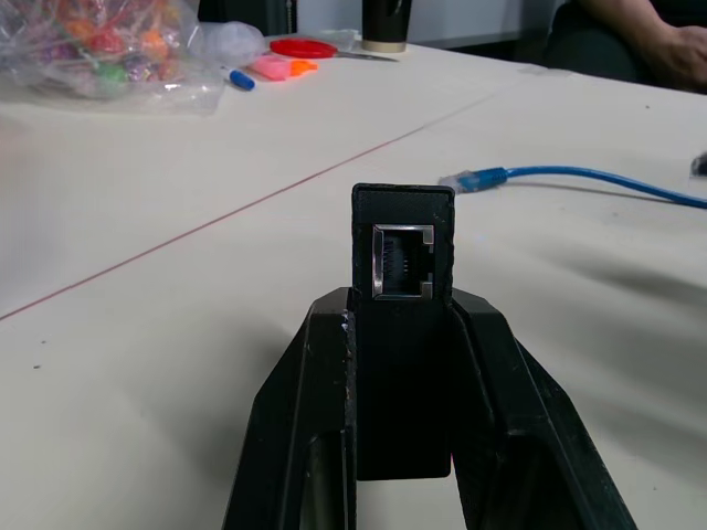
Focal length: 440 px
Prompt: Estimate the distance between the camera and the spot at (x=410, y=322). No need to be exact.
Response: roughly 8 centimetres

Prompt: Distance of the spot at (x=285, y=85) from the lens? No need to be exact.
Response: roughly 43 centimetres

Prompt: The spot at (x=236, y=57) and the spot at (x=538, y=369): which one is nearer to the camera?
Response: the spot at (x=538, y=369)

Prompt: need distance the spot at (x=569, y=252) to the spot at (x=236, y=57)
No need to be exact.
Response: roughly 36 centimetres

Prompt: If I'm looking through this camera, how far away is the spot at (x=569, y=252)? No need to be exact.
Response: roughly 20 centimetres

